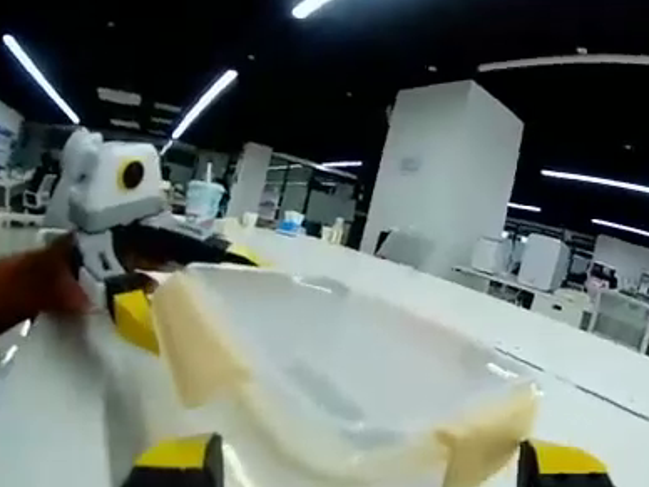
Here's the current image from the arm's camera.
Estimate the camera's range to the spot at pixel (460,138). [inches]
about 117.8 inches
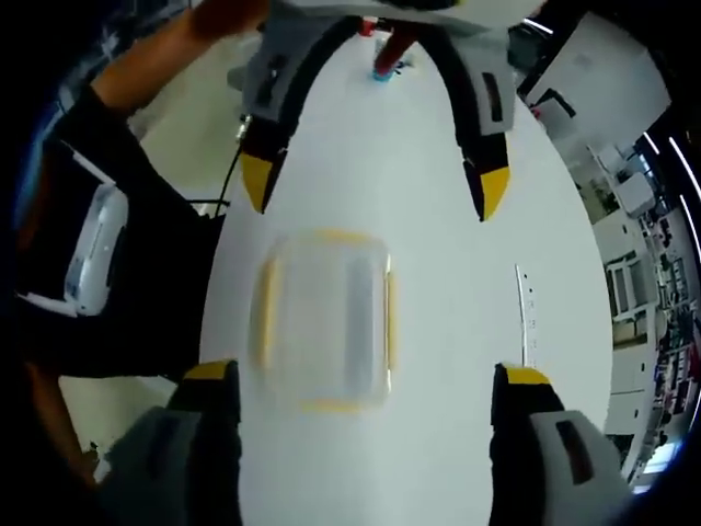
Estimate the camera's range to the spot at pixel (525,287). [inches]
about 15.8 inches
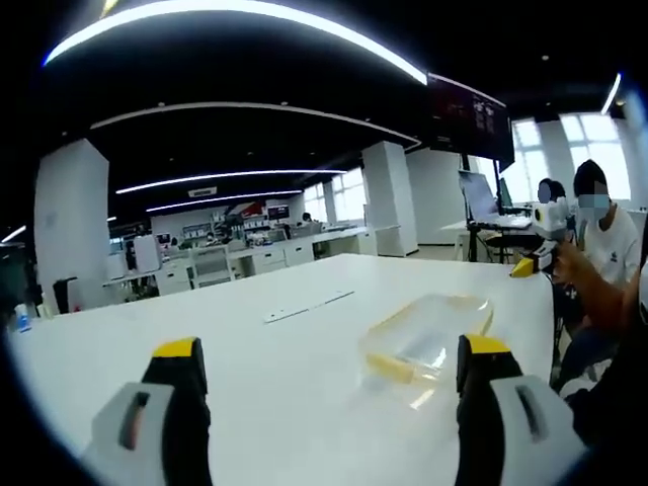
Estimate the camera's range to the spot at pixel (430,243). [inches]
about 189.5 inches
